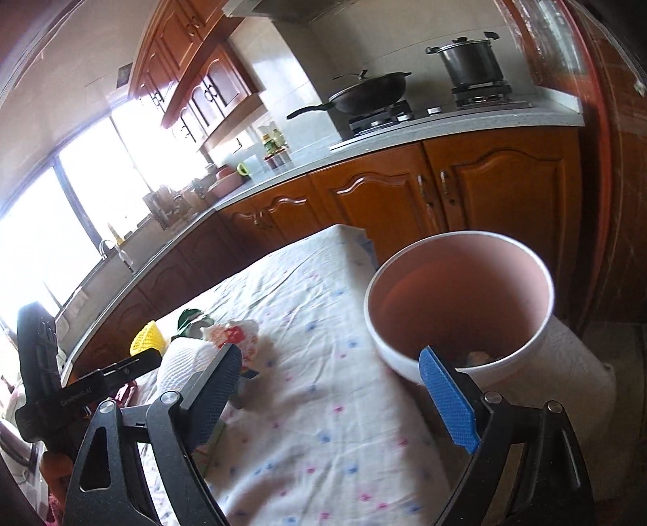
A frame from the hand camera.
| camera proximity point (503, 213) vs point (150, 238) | Point (503, 213) |
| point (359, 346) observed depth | 25.2 cm |
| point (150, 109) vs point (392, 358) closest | Point (392, 358) |
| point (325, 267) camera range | 39.9 cm |
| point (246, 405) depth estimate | 25.4 cm |
